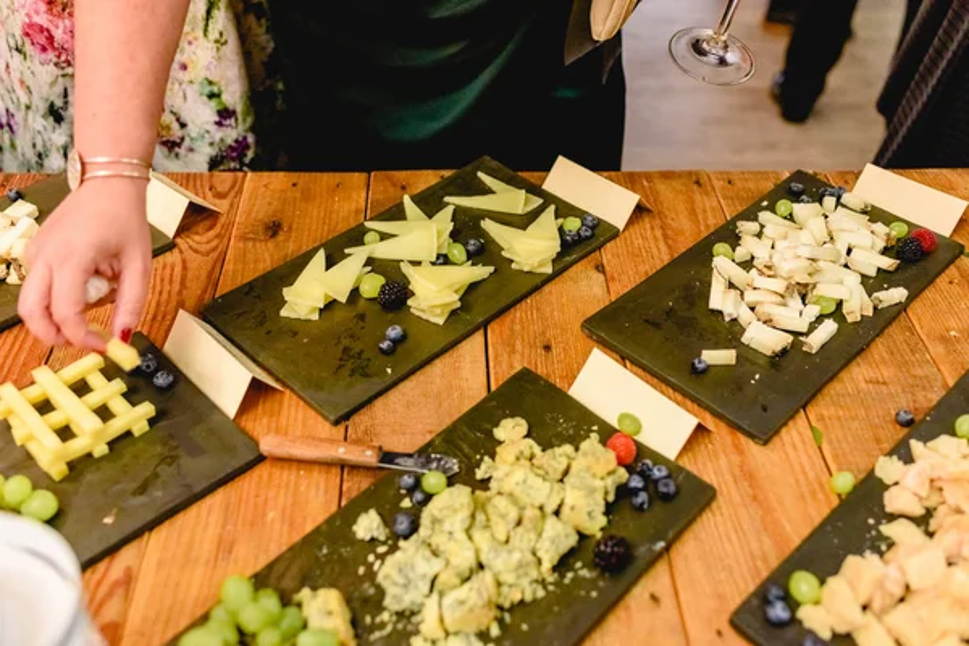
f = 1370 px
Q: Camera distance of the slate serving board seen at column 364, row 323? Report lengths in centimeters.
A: 108.5
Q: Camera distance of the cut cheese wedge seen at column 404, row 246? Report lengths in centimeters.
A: 114.5
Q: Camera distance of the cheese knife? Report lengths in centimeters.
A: 96.7
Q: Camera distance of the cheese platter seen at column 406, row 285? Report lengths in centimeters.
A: 111.7
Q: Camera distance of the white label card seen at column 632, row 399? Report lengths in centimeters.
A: 101.5
